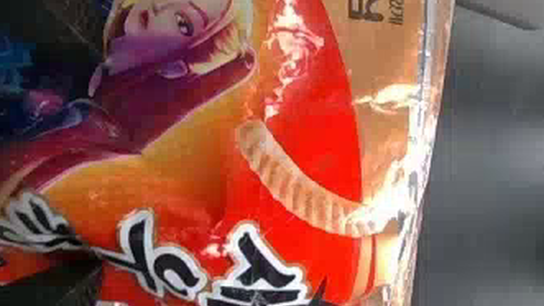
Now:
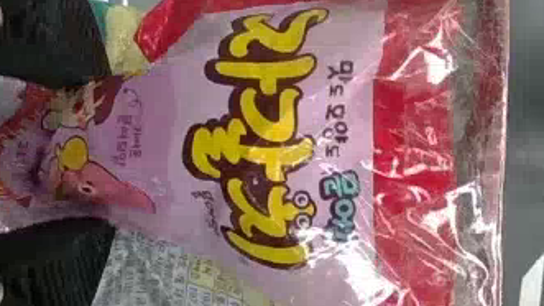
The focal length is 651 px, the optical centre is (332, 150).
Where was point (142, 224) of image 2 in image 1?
out of view
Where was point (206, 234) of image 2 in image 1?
out of view
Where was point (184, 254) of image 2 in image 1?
out of view
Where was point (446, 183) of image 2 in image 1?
out of view
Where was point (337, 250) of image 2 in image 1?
out of view
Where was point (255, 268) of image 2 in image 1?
out of view
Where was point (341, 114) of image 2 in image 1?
out of view
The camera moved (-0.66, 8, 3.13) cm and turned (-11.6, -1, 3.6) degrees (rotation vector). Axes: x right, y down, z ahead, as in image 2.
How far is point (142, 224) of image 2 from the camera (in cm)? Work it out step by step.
In image 1: out of view, so can't triangulate
Depth ≈ 16.0 cm
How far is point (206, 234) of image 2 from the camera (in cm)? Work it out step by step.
In image 1: out of view, so can't triangulate
Depth ≈ 15.4 cm
